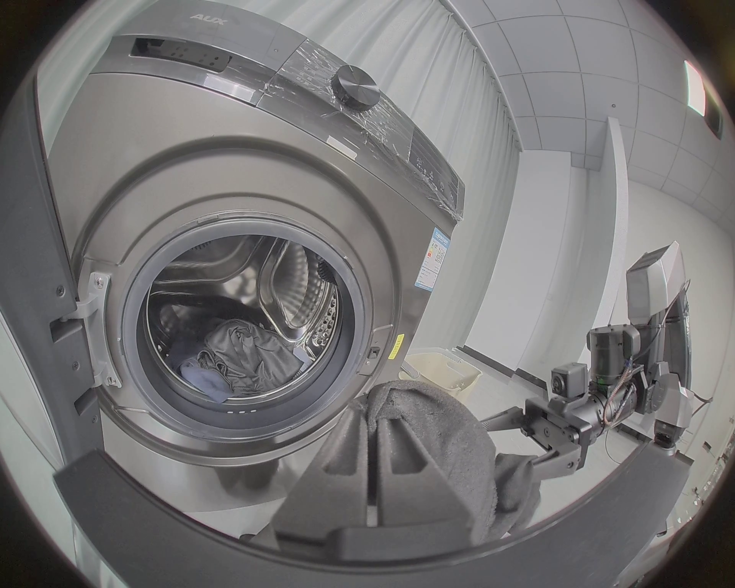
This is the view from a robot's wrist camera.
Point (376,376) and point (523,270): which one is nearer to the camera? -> Point (376,376).
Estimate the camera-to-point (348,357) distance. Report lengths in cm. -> Approx. 31.7 cm.
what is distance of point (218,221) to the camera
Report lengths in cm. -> Approx. 15.2 cm.
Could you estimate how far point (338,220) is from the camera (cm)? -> Approx. 23.3 cm.
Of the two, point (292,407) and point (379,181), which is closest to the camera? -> Point (379,181).
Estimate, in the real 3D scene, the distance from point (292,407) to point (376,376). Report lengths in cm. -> Approx. 16.7 cm.
